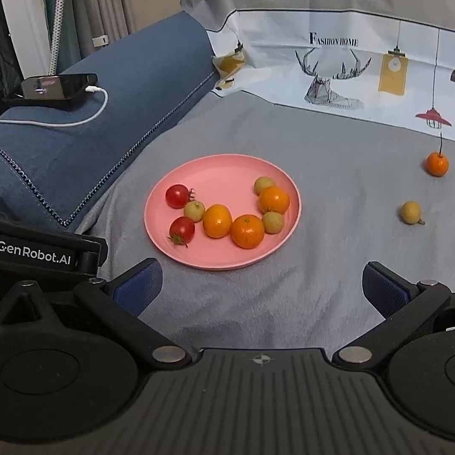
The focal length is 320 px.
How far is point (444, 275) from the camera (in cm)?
31.8
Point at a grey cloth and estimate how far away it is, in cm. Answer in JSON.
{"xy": [350, 167], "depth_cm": 47.7}
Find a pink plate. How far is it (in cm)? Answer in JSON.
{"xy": [198, 175], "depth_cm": 45.2}
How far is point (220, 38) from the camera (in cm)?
65.3
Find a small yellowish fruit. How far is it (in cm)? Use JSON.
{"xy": [411, 212], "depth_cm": 37.9}
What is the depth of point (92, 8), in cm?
72.7
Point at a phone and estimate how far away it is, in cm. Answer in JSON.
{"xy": [58, 86], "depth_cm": 36.7}
